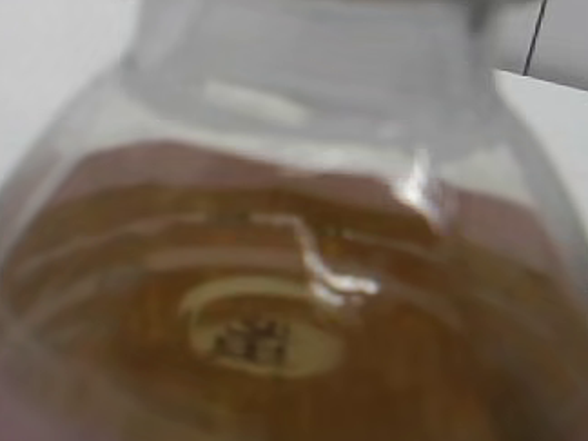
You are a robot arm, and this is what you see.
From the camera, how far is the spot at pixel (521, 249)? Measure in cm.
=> ~42.2cm
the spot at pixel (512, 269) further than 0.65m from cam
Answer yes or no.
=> No
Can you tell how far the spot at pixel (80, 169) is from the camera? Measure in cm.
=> ~42.2cm
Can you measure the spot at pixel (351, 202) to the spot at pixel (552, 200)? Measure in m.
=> ~0.108m
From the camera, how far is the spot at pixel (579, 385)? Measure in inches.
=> ~13.5in
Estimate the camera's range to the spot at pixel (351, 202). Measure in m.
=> ~0.441m
